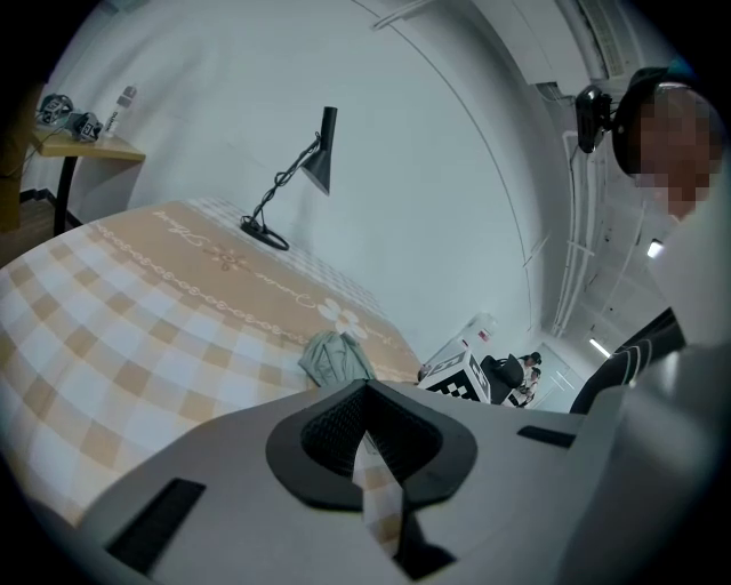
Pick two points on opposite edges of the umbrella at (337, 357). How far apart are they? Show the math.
Actual size ≈ 10.4 cm
Opposite edges: (300, 367), (362, 351)
Size in the image = √((362 − 300)² + (367 − 351)²) = 64 px
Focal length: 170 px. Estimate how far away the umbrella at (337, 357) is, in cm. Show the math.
Distance from the camera = focal length × actual size ÷ size in the image = 170 × 10.4 ÷ 64 = 27.6 cm
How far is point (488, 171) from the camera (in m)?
0.911
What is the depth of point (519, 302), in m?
1.782
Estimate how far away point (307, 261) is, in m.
0.718
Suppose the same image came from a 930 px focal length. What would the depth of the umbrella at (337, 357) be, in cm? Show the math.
Distance from the camera = focal length × actual size ÷ size in the image = 930 × 10.4 ÷ 64 = 151.1 cm
